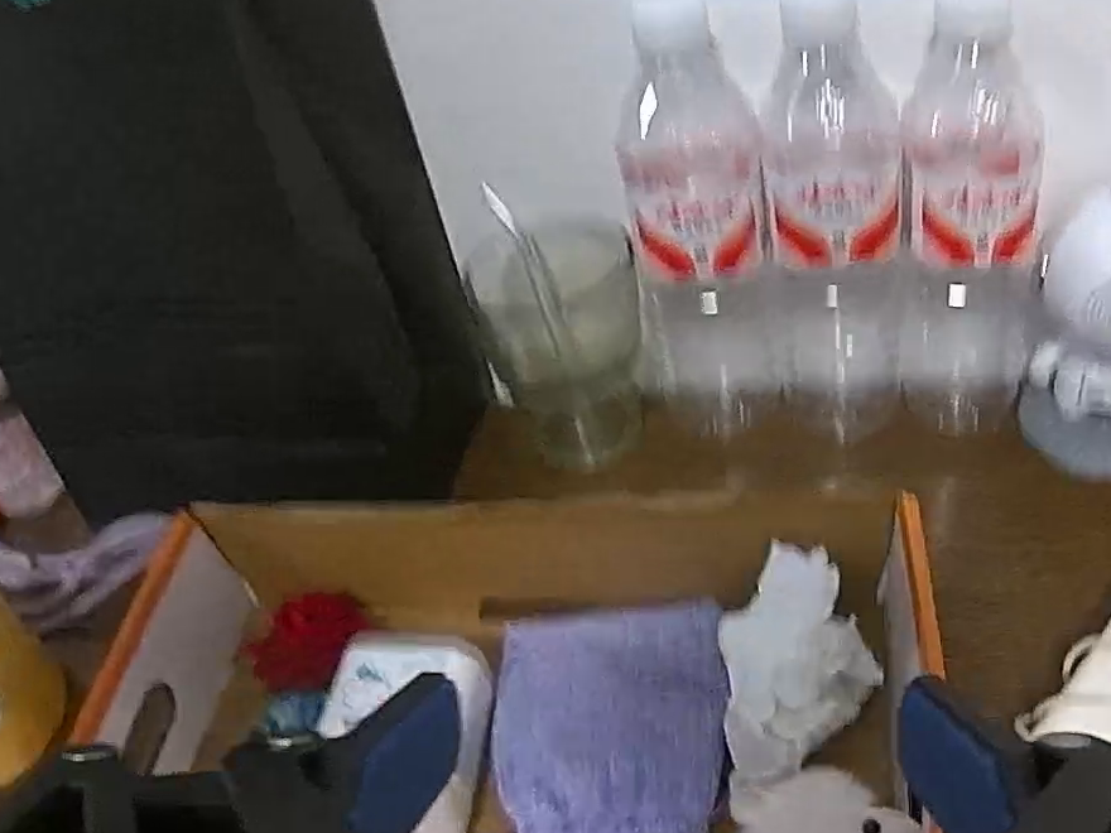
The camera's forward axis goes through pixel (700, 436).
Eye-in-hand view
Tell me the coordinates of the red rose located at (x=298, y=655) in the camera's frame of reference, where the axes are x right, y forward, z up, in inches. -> -6.7, 15.2, -3.3
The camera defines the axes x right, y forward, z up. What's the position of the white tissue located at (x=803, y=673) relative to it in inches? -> 1.7, 13.4, -3.0
